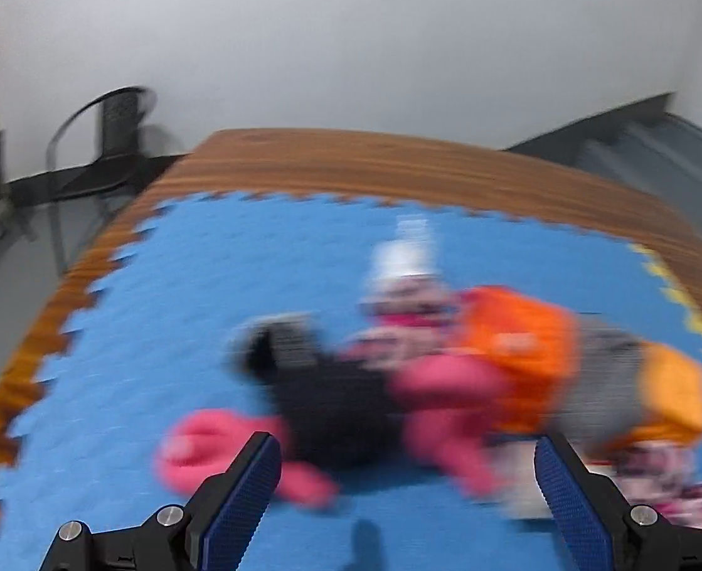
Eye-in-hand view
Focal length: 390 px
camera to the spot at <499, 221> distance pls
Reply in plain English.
About 38.5 centimeters.
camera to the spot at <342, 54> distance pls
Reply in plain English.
About 156.8 centimeters.
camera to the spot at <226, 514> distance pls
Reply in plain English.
About 7.1 centimeters.
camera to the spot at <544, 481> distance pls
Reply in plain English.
About 9.0 centimeters.
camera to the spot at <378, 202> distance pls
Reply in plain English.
About 39.4 centimeters.
